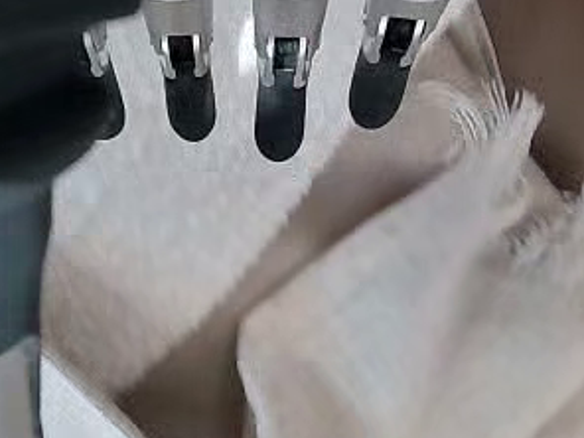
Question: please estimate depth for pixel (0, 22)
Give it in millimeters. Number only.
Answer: 62

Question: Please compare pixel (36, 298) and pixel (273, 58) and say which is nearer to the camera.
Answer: pixel (36, 298)

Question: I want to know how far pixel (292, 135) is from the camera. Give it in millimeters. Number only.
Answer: 182

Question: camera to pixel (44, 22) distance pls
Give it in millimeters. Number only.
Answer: 66

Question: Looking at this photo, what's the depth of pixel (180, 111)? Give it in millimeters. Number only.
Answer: 169

